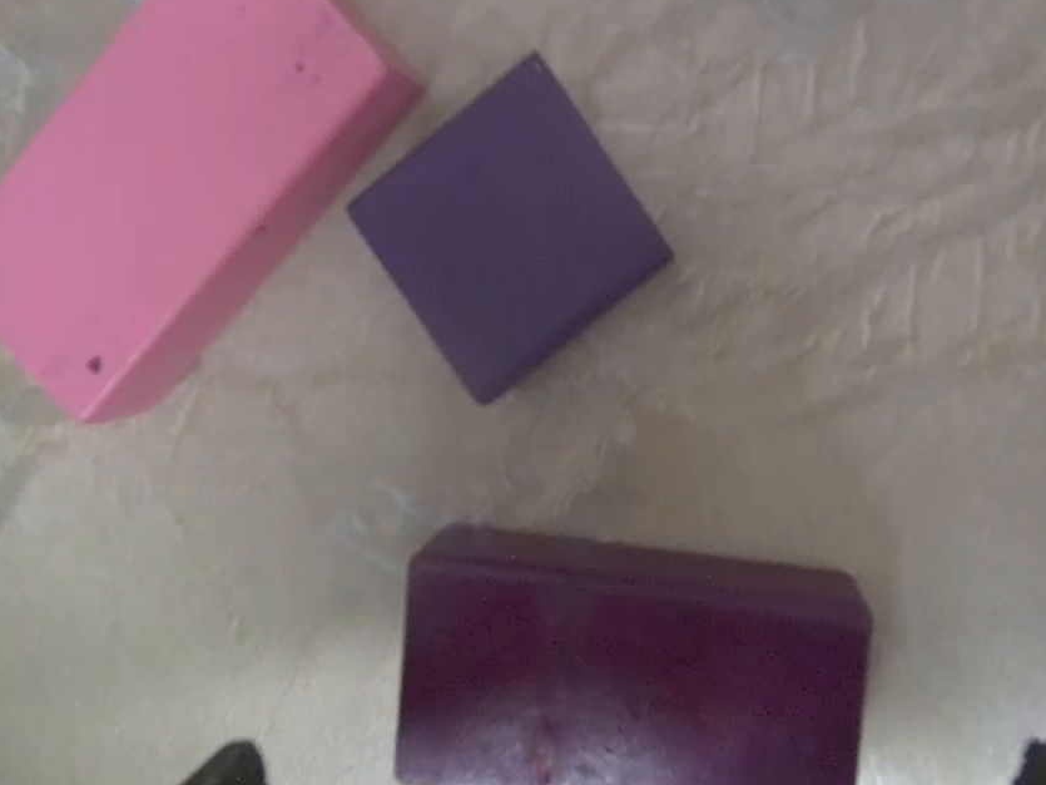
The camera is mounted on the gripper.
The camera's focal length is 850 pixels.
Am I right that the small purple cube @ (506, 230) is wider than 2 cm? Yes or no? Yes.
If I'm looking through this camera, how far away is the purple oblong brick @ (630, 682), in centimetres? Looks like 11.0 cm.
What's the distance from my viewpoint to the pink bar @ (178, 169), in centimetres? I'd estimate 10.9 cm.
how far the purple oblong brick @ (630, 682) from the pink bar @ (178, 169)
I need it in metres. I get 0.085 m.
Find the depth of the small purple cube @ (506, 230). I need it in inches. Roughly 4.2 in.
